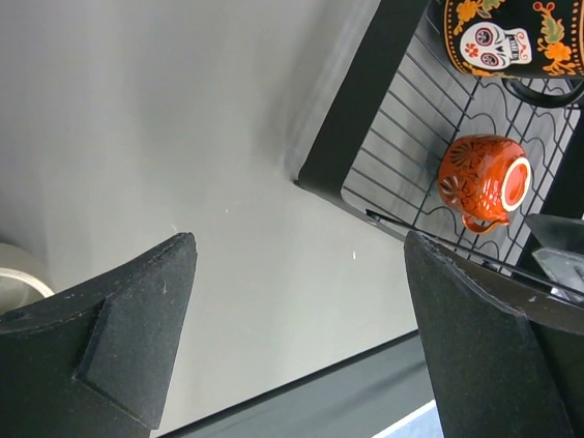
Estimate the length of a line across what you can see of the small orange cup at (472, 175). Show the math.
True span: about 8.3 cm
Opposite edges: (442, 160), (522, 201)
Span in pixels = sqrt((522 - 442)^2 + (201 - 160)^2) = 90 px
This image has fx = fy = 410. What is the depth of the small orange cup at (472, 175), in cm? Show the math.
Distance = focal length * true span / span in pixels = 410 * 8.3 / 90 = 37.8 cm
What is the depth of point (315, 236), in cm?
35.2
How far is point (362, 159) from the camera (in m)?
0.344
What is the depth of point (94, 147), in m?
0.235
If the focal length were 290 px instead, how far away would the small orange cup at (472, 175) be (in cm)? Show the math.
Distance = focal length * true span / span in pixels = 290 * 8.3 / 90 = 26.7 cm
